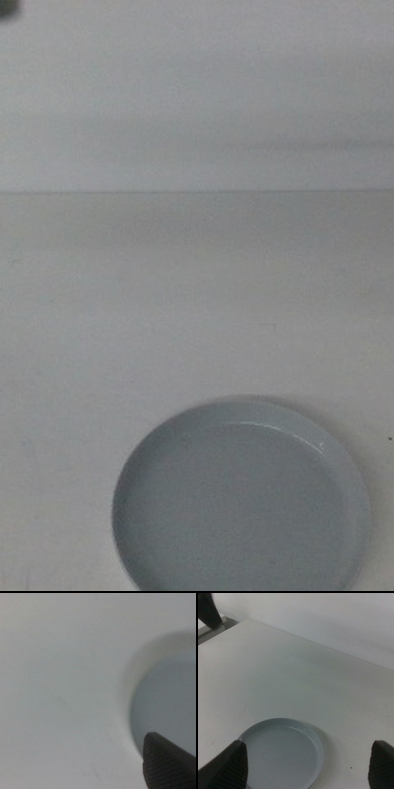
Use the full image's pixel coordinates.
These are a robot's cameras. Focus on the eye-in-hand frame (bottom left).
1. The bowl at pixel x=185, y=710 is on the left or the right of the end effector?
That's right.
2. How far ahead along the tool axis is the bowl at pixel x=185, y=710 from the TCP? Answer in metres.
About 0.215 metres.
